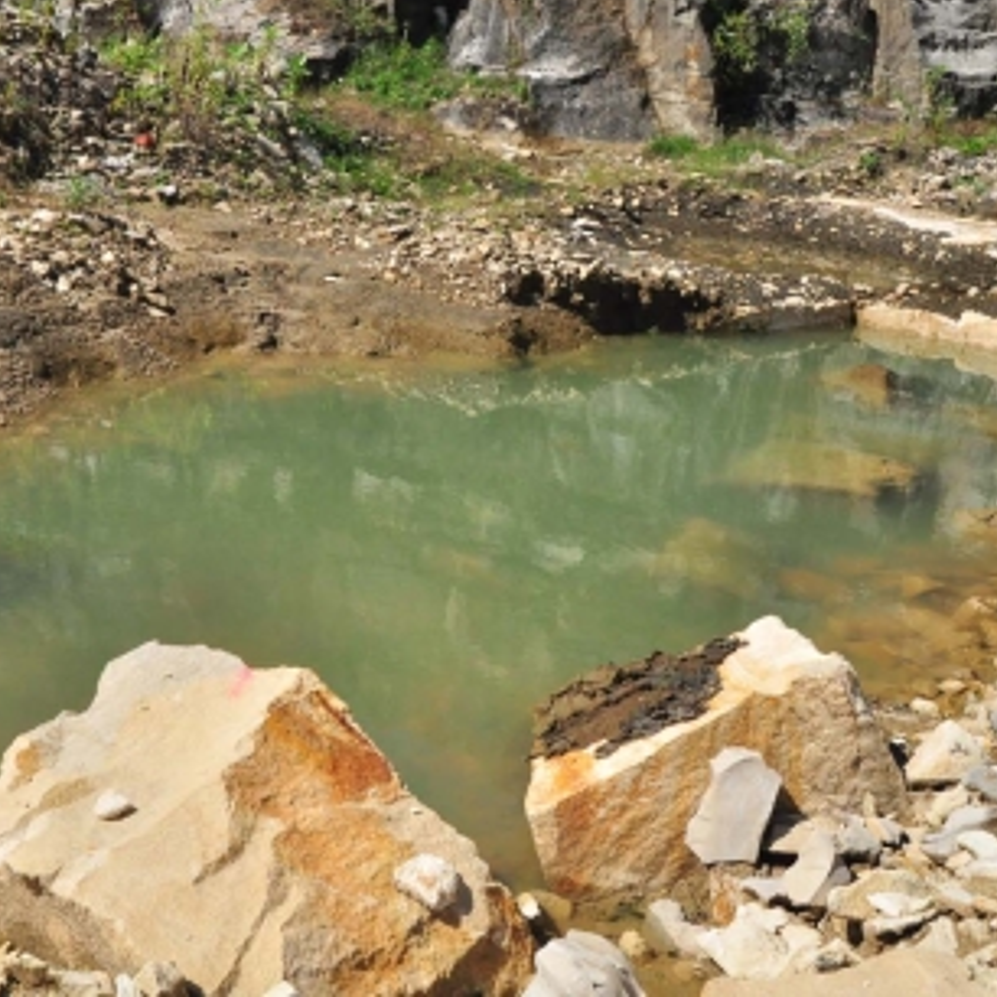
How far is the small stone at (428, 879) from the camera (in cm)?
345.7
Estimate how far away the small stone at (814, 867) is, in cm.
395.1
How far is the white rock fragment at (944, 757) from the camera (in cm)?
448.8
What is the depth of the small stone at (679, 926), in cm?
394.4
